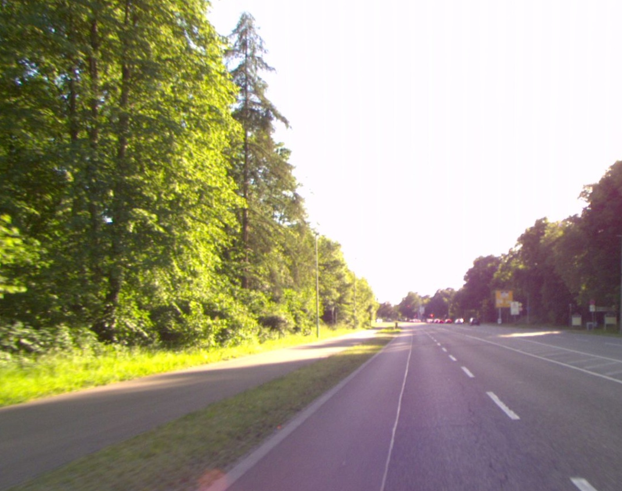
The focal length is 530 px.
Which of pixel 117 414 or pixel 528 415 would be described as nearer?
pixel 528 415

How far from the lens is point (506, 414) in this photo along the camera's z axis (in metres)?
8.21

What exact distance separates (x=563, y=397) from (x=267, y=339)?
2398 cm

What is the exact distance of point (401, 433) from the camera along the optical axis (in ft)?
24.1

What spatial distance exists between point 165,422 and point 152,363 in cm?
980

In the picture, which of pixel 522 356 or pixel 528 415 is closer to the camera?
pixel 528 415

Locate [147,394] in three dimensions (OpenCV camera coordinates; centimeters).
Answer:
(-365, 353, 1292)

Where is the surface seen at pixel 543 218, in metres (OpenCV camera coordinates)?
(34.98, -4.23, 75.29)

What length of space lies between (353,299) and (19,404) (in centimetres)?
6294

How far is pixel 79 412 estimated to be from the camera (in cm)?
1075

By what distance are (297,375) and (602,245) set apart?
43891mm

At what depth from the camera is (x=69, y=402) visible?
12.0 meters

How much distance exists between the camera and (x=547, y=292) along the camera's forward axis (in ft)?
228

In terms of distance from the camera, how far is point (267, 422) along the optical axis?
8.86 metres

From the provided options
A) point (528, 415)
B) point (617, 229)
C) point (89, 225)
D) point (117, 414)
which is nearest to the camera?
point (528, 415)

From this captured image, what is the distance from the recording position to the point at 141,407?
11.1 metres

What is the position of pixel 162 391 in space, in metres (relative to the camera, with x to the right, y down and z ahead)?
(-3.50, 3.63, 13.58)

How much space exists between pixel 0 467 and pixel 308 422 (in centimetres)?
412

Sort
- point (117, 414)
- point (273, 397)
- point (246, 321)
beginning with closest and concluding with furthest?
point (117, 414)
point (273, 397)
point (246, 321)

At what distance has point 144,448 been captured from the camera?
23.9 feet

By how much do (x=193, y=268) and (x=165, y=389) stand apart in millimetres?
4779

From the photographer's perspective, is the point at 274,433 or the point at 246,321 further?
the point at 246,321

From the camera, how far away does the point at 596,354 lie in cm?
1956
